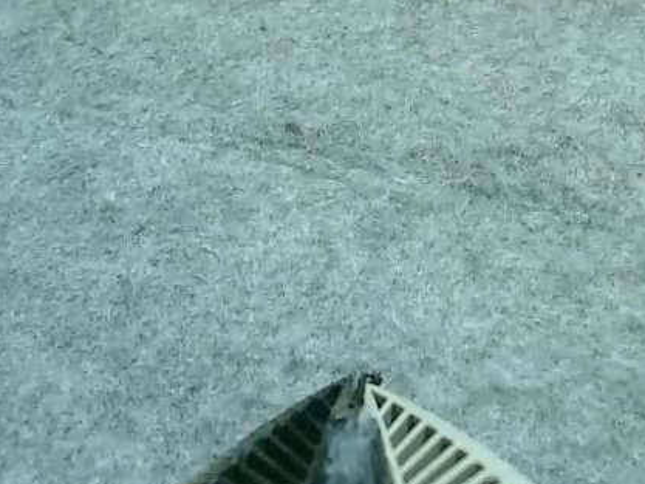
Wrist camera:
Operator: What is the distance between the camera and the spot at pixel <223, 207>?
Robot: Its depth is about 21.6 centimetres.
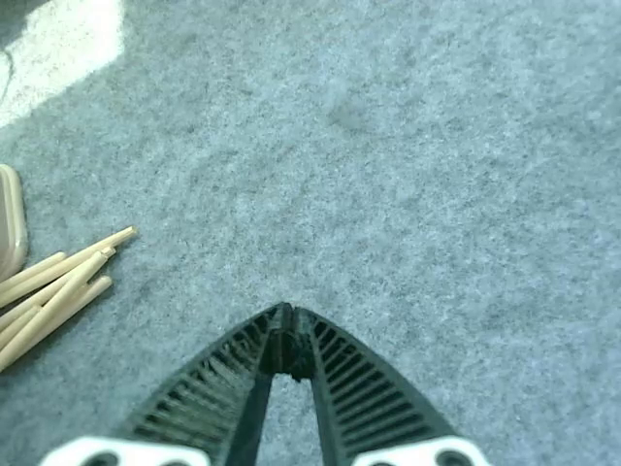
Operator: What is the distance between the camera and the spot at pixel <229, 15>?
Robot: Its depth is about 23.9 centimetres.
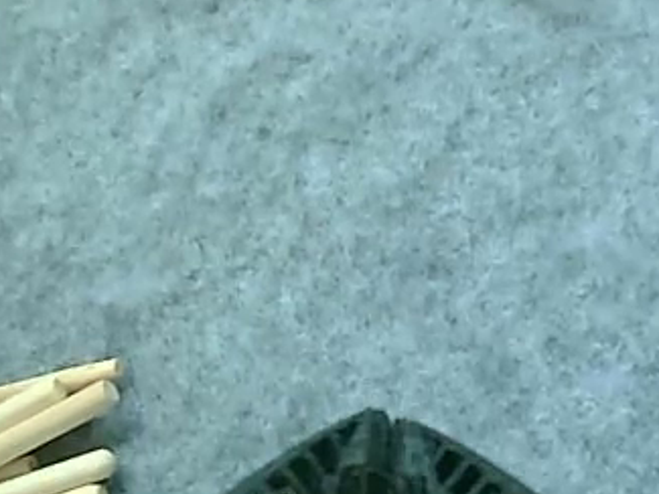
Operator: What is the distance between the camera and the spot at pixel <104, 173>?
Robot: Its depth is about 21.1 centimetres.
